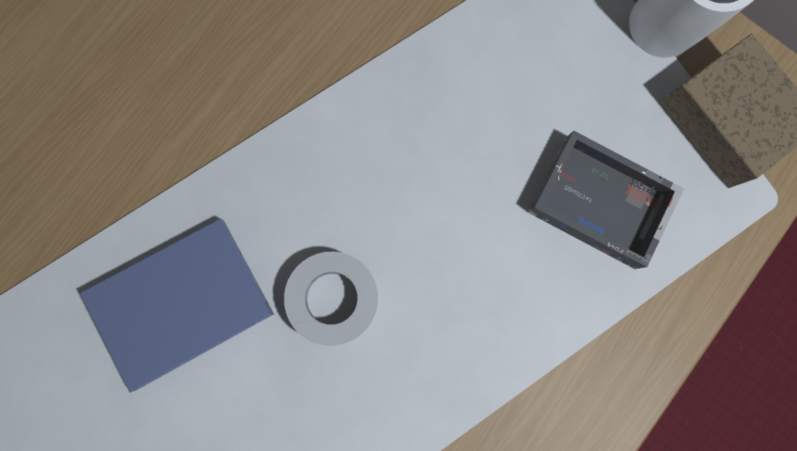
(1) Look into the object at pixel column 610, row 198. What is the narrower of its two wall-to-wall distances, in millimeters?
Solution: about 48 millimetres
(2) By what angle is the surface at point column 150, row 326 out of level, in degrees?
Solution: about 0°
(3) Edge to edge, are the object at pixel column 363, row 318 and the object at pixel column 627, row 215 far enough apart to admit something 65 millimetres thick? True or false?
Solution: true
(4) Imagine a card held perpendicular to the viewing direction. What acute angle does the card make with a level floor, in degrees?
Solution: about 8°
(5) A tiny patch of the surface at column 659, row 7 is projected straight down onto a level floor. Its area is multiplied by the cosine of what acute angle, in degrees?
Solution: about 88°
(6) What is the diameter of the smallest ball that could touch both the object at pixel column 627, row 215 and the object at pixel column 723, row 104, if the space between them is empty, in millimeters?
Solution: about 34 millimetres
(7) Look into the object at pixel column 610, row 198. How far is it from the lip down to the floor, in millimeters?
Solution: about 15 millimetres
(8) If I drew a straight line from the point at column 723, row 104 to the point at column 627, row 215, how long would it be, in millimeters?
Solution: about 90 millimetres
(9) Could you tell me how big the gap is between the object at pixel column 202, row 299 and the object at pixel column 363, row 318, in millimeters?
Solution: about 9 millimetres
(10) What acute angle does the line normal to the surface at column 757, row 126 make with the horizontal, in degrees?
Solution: about 90°
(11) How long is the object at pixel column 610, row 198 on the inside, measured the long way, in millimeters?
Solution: about 70 millimetres
